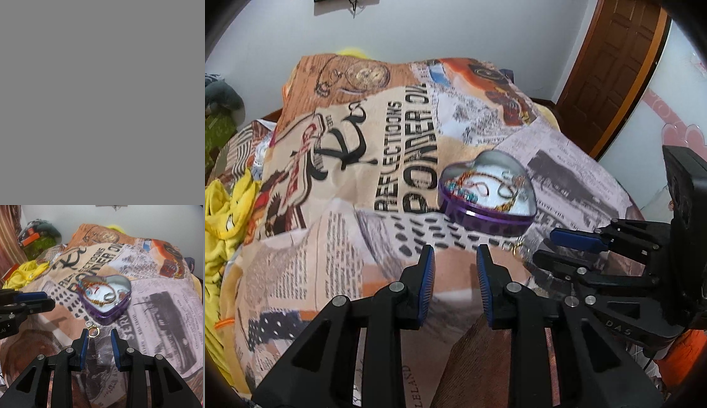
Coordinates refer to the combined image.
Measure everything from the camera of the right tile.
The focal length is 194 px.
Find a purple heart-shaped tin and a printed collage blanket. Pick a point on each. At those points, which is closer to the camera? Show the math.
Purple heart-shaped tin: at (489, 194), depth ≈ 18.9 cm
Printed collage blanket: at (346, 188), depth ≈ 16.2 cm
Compare the depths: 16.2 < 18.9
Closer to the camera: printed collage blanket
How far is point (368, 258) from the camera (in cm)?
12.2
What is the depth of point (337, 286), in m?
0.098
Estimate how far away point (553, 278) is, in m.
0.160
